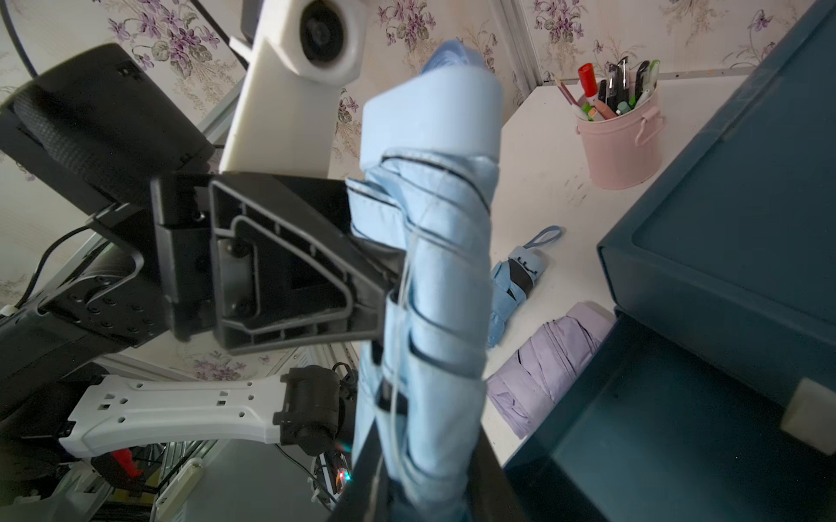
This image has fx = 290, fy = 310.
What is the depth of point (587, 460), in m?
0.23
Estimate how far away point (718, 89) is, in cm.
43.4
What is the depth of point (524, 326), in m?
0.40
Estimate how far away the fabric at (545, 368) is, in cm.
31.3
